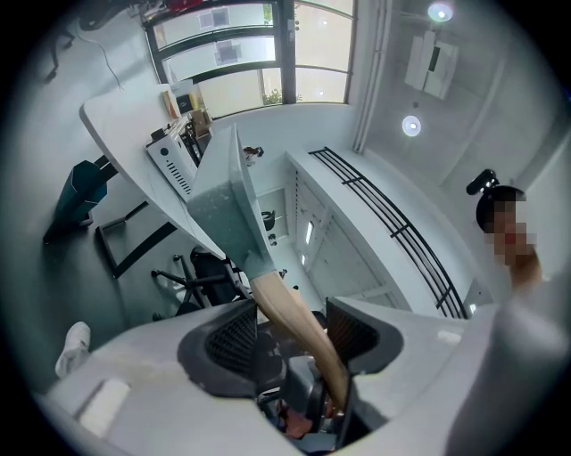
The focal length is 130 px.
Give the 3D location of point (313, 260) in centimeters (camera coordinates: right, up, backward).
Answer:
(99.9, -122.7, -506.3)

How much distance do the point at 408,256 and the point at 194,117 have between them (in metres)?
4.15

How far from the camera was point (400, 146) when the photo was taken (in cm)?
258.3

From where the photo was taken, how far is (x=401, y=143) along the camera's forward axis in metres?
2.52

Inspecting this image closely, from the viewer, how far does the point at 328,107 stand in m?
2.56

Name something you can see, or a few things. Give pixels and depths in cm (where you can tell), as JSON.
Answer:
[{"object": "handle", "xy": [290, 316]}, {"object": "pan", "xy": [219, 200], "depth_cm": 12.2}]

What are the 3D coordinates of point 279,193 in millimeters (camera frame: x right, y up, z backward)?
(-258, 1143, -4276)

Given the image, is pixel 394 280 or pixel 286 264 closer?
pixel 394 280

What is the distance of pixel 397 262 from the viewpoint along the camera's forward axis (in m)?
1.62

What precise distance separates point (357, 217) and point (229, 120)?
3.07 meters

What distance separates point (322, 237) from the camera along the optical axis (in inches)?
143.72

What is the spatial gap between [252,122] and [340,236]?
3.09 metres

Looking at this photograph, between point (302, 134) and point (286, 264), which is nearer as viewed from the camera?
point (302, 134)

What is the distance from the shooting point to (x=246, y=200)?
12.7 centimetres

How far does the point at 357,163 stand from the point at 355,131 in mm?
1202

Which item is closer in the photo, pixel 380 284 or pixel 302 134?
pixel 380 284

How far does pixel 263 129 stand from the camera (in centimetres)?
256.6

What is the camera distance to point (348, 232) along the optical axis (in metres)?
2.41
